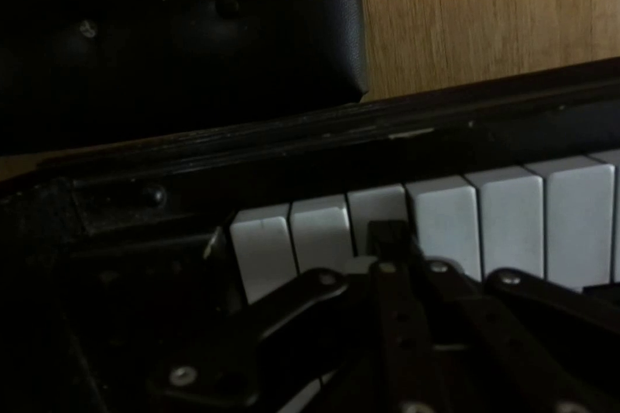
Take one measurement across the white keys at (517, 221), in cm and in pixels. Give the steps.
Real size ~ 2.3 cm
Endpoints: (481, 222), (543, 221)
Size in the image = sqrt((543 - 481)**2 + (222 - 221)**2) = 62 px
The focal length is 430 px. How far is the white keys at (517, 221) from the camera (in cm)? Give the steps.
Depth = focal length * real size / size in the image = 430 * 2.3 / 62 = 16.0 cm
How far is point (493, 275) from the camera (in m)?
0.122
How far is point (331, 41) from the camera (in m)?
0.399
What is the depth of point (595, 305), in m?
0.108
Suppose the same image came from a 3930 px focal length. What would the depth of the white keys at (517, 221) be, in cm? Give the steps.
Depth = focal length * real size / size in the image = 3930 * 2.3 / 62 = 145.8 cm
